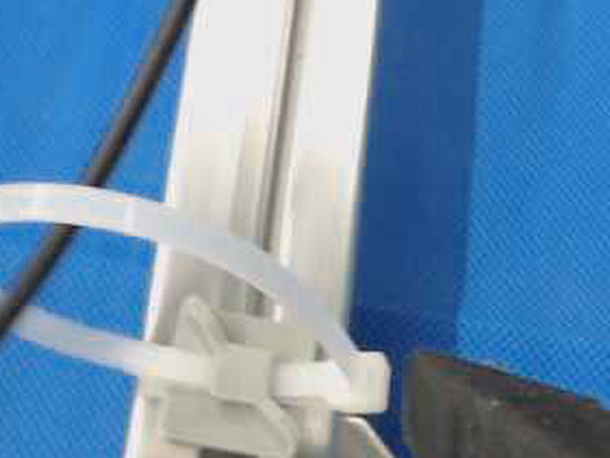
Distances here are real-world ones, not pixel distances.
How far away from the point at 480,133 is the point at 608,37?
0.033 m

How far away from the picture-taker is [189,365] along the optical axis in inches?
7.59

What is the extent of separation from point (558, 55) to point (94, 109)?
8.5cm

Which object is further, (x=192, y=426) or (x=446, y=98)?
(x=446, y=98)

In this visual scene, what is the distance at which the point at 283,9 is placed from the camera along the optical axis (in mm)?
231

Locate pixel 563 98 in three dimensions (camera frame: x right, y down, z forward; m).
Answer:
(0.046, -0.023, 0.260)

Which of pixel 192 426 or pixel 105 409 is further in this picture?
pixel 105 409

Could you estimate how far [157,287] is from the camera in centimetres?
20.2

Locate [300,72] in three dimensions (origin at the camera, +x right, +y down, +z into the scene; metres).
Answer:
(-0.001, -0.025, 0.225)

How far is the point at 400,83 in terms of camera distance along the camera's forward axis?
257 millimetres

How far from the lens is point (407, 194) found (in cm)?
24.8

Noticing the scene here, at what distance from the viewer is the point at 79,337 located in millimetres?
187

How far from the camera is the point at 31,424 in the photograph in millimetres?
221

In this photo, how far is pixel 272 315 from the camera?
0.669ft

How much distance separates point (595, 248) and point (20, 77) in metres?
0.104

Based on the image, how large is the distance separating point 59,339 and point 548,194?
0.101 m

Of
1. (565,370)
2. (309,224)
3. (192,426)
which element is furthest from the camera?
(565,370)

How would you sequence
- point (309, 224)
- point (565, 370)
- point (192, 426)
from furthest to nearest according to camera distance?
1. point (565, 370)
2. point (309, 224)
3. point (192, 426)

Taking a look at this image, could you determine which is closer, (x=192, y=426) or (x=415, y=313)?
(x=192, y=426)

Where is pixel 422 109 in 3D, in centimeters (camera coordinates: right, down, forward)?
(2.1, -2.1, 25.6)

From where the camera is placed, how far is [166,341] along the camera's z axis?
0.196m
